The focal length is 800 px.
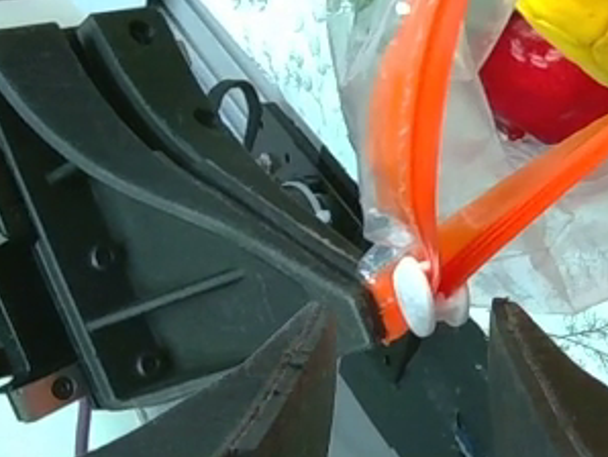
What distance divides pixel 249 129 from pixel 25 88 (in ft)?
1.031

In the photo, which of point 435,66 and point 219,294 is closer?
point 435,66

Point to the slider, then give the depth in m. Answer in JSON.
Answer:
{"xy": [415, 296], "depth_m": 0.150}

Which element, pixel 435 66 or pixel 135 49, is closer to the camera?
pixel 435 66

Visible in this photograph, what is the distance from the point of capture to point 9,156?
0.202 meters

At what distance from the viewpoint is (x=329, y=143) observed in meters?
0.464

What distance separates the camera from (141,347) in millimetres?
208

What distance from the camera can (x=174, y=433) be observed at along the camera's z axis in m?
0.089

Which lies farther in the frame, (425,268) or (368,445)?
(368,445)

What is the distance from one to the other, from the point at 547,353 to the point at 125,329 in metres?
0.124

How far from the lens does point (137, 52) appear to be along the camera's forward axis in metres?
0.216

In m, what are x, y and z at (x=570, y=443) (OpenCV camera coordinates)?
(0.027, 0.022, 0.079)

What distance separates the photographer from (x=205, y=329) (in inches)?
7.72

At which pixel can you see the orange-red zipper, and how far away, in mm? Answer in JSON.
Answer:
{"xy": [423, 68], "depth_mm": 135}

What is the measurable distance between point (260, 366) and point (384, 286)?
0.056 metres

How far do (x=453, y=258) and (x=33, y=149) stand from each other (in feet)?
0.372

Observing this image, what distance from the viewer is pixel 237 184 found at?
0.623ft

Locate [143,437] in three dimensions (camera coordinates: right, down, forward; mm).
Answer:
(-17, 22, 89)

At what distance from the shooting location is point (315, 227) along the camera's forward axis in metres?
0.181
